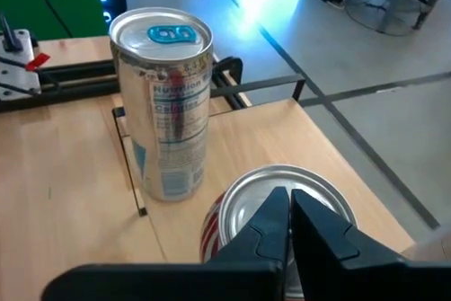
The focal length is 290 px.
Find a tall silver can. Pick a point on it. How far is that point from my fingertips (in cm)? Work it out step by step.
Where the fingertips would meet: at (295, 203), depth ≈ 10.9 cm
Tall silver can: at (162, 108), depth ≈ 16.2 cm
Forward = object depth − fingertip depth = 16.2 − 10.9 = 5.3 cm
Right of the fingertips ≈ -6.9 cm
Down from the fingertips ≈ -4.4 cm
Distance = √(forward² + right² + down²) = √(5.3² + (-6.9)² + (-4.4)²) = 9.7 cm
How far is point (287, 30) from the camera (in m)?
2.585
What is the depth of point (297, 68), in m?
2.230
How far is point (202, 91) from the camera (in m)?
0.169
